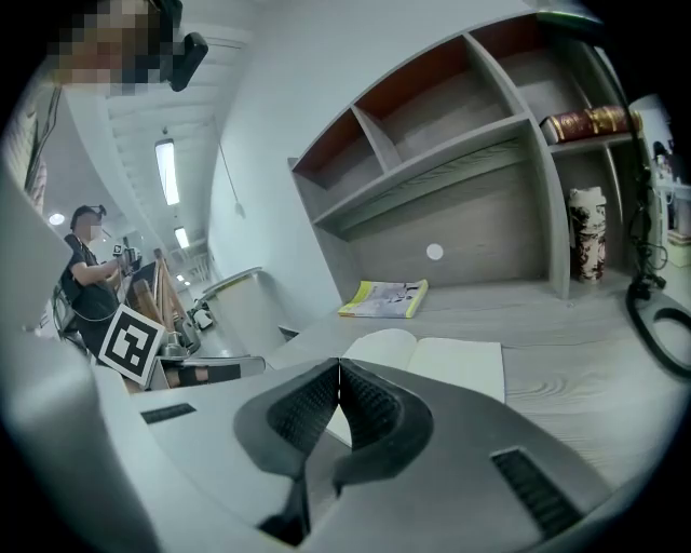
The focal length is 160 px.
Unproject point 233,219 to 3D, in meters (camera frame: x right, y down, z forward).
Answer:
(-1.106, -0.593, 1.399)

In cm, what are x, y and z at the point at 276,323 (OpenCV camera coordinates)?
(-50.2, 33.3, 114.5)

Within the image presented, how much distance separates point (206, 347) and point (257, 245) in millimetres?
2805

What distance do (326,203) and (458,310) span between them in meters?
0.549

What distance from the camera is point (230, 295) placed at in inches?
35.76

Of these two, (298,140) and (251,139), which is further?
(251,139)

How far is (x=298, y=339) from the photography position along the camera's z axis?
49.4 cm

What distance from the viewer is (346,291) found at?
1.979 feet

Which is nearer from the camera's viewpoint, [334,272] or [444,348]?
[444,348]

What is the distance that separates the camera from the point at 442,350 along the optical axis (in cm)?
23.3

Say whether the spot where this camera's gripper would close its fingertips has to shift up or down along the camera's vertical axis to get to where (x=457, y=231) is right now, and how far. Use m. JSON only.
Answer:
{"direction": "up", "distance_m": 0.180}

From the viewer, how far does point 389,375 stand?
0.281ft

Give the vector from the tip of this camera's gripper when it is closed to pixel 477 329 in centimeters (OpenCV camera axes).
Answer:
(25.1, 4.0, 13.5)

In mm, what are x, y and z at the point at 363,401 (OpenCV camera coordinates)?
(11, 71, 81)

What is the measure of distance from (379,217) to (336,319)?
36.8 centimetres

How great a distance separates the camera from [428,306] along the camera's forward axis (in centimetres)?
39.4

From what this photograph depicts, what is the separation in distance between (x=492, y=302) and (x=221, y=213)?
93.61 inches

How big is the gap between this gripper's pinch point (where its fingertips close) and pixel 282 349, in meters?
0.435

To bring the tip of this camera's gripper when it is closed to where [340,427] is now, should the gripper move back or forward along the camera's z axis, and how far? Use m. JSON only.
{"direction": "forward", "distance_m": 0.050}

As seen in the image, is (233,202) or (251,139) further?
(233,202)

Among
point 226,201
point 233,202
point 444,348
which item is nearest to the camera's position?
point 444,348

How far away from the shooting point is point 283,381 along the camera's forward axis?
2.92 inches

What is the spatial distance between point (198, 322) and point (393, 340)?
5569 millimetres

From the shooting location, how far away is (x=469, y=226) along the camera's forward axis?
35.2 centimetres

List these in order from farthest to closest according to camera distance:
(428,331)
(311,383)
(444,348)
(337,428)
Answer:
(428,331) → (444,348) → (337,428) → (311,383)

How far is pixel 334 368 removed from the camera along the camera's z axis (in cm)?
9.8

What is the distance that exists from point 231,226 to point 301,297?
1227 millimetres
